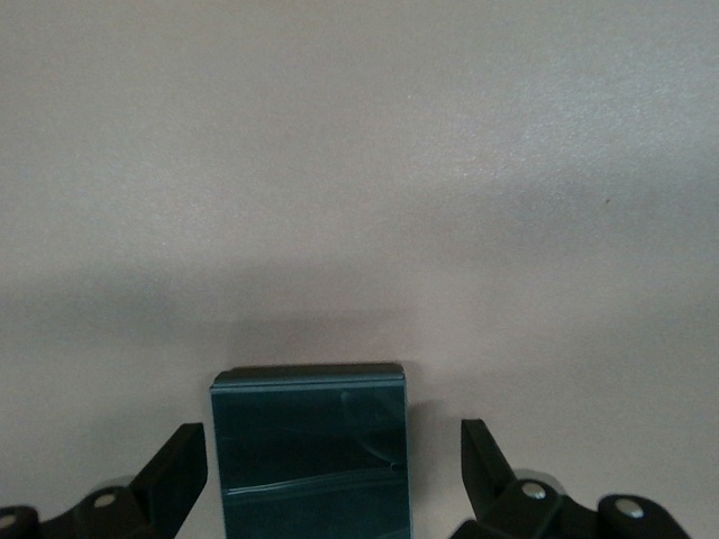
Quick sanity check: the glossy black phone @ [309, 449] more than 10in out from the camera?
Answer:
No.
Point [55, 171] vs point [143, 511], which is nearer the lens?
Answer:
Point [143, 511].
Pick the nearer of point [492, 453] and point [424, 238].
Answer:
Point [492, 453].
From this vantage point, how far off is point [206, 355] (inches)?
Answer:
6.8in.
Estimate the distance from the camera to point [191, 200]. Use inches.
Answer:
6.6in.
